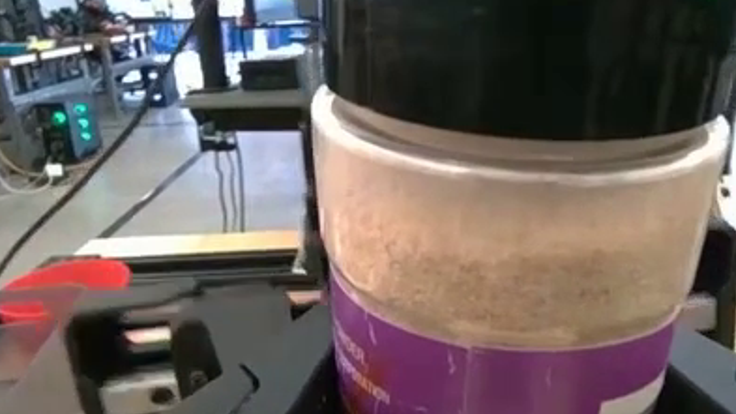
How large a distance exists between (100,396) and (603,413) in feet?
0.461

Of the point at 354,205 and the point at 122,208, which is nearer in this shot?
the point at 354,205

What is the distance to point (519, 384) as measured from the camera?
0.060 m

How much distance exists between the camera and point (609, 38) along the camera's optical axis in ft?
0.158

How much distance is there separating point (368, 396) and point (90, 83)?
5.532 meters

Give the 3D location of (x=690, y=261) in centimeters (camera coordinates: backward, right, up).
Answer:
(-6.1, 3.4, -0.6)

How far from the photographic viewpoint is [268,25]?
0.941 m

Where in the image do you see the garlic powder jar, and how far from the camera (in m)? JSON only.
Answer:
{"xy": [506, 261], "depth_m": 0.055}

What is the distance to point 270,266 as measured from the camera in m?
0.693

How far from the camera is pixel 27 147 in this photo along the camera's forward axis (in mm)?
4310

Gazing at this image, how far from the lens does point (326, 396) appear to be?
76mm

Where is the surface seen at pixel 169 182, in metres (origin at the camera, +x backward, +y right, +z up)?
(-4.074, -1.297, 0.161)

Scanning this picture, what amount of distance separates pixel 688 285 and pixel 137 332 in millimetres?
138

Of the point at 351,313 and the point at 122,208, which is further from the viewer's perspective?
the point at 122,208

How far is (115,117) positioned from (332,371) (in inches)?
227.23

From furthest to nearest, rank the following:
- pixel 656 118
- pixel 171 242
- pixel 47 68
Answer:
pixel 47 68
pixel 171 242
pixel 656 118

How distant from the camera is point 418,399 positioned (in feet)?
0.212

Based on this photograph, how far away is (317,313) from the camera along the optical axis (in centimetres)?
9.2
